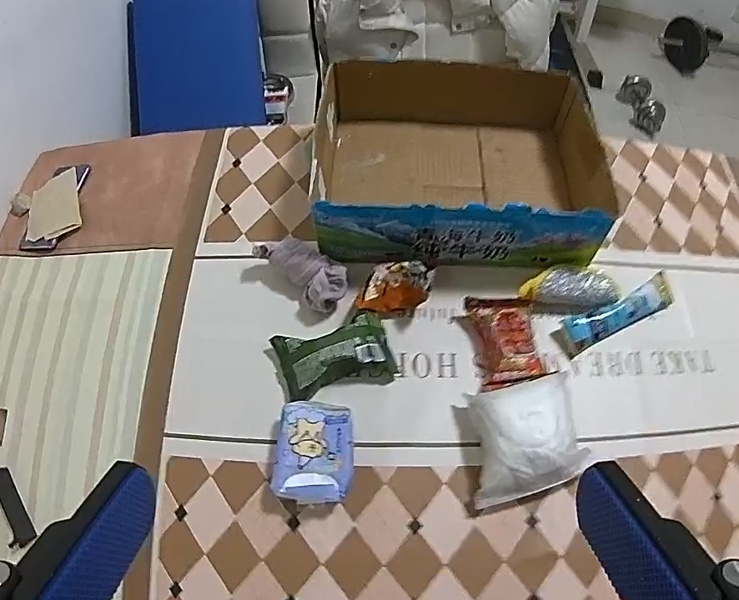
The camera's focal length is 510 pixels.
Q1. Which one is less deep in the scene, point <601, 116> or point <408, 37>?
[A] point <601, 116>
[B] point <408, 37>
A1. B

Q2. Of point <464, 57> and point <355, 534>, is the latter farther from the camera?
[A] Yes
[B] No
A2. B

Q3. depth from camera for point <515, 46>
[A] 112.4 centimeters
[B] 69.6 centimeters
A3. A

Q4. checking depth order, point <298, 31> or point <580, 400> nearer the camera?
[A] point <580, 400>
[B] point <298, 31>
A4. A

